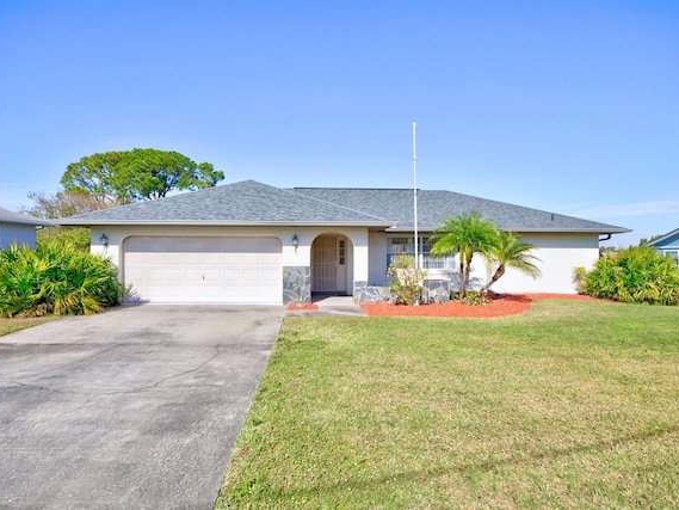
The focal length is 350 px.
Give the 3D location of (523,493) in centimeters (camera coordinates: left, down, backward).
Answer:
(-136, 176, -258)

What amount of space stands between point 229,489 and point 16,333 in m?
8.15

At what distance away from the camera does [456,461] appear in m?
2.96

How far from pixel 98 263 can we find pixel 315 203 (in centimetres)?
761

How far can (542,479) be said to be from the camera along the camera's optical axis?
2765 mm

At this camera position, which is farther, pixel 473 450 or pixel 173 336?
pixel 173 336

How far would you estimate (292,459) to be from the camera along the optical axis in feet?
9.70

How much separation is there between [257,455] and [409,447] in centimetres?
138

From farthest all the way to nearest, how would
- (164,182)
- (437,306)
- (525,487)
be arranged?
(164,182) → (437,306) → (525,487)

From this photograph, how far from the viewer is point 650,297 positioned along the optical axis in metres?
12.7

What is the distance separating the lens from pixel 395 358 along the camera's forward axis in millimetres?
5894

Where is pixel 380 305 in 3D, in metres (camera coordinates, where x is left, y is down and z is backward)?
(-1.34, 1.67, -11.49)

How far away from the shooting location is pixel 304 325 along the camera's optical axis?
337 inches

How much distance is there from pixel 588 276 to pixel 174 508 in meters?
16.7

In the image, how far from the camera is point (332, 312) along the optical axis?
10.3 m

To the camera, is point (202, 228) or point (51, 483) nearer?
point (51, 483)

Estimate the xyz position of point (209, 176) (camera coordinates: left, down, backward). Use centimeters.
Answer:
(1400, -847, -3682)

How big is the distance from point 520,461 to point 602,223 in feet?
51.8

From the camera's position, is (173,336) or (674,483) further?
(173,336)

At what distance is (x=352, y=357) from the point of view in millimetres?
5920

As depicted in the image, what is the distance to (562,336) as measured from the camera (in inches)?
301

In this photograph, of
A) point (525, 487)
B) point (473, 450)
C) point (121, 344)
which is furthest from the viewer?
point (121, 344)

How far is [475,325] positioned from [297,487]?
7259mm
